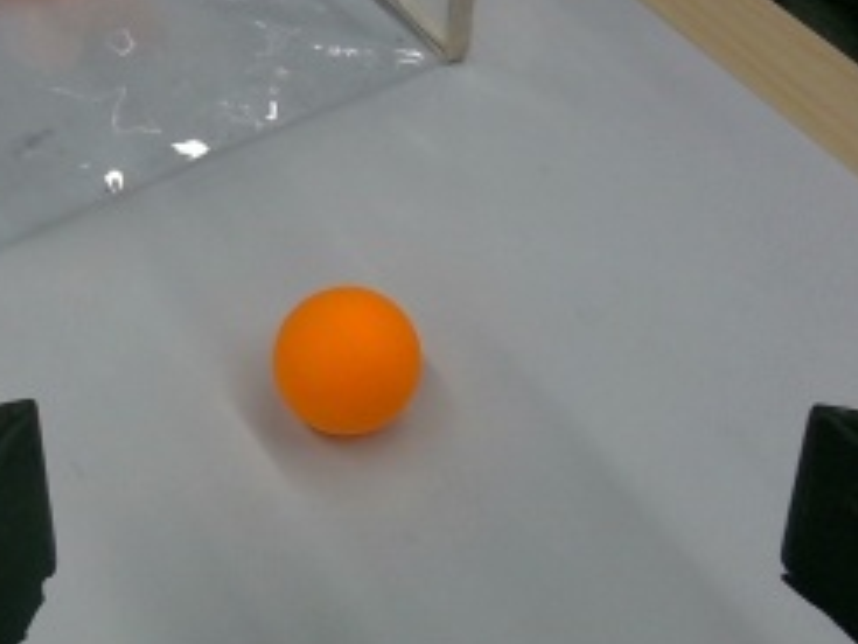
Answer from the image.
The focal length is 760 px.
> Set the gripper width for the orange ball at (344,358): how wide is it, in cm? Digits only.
3.7
